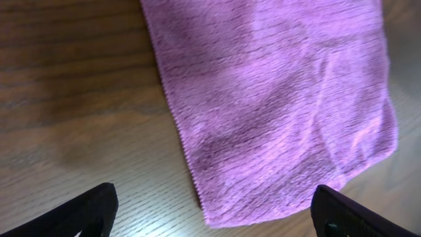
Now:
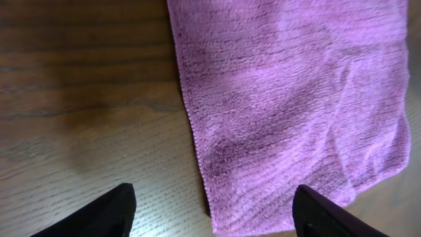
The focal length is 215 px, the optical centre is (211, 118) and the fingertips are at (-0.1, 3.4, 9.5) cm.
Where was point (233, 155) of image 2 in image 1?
[219, 149]
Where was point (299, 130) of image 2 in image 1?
[282, 121]
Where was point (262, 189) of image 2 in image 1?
[251, 180]
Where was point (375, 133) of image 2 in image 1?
[360, 120]
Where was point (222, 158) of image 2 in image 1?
[209, 153]
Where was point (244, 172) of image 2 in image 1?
[231, 164]
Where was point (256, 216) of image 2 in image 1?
[246, 206]
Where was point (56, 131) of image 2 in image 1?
[51, 139]
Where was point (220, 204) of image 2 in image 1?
[210, 196]
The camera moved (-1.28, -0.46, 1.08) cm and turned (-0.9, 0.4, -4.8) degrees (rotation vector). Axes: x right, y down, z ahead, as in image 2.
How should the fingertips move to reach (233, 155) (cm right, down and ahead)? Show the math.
Match in image 1: (219, 149)
Lens distortion: small
Without the rotation = (219, 149) rotated by (0.9, -0.4, 4.8) degrees = (215, 146)
Shift in x = 215 - 233 = -18 px
Pixels from centre = 215 - 211 = 4 px
Depth = (focal length · move right - pixels from centre · move ahead) / shift = (215 · (-1.28) - 4 · 1.08) / (-18) = (-275.2 - 4.32) / (-18) = -279.52 / (-18) = 15.5 cm
Right of the camera = (x - centre x) · depth / focal length = (233 - 211) · 15.5 / 215 = 1.6 cm
Down from the camera = (y - centre y) · depth / focal length = (155 - 118) · 15.5 / 215 = 2.7 cm
From the fingertips = (right, down, depth) - fingertips = (1.6, 2.7, 15.5) - (-0.1, 3.4, 9.5) = (1.7, -0.7, 6.0) cm
Between the fingers? no
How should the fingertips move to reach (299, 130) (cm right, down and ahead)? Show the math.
Match in image 1: (282, 121)
Lens distortion: small
Without the rotation = (282, 121) rotated by (0.9, -0.4, 4.8) degrees = (280, 123)
Shift in x = 280 - 299 = -19 px
Pixels from centre = 280 - 211 = 69 px
Depth = (focal length · move right - pixels from centre · move ahead) / shift = (215 · (-1.28) - 69 · 1.08) / (-19) = (-275.2 - 74.52) / (-19) = -349.72 / (-19) = 18.4 cm
Right of the camera = (x - centre x) · depth / focal length = (299 - 211) · 18.4 / 215 = 7.5 cm
Down from the camera = (y - centre y) · depth / focal length = (130 - 118) · 18.4 / 215 = 1.0 cm
From the fingertips = (right, down, depth) - fingertips = (7.5, 1.0, 18.4) - (-0.1, 3.4, 9.5) = (7.6, -2.4, 8.9) cm
Between the fingers? no
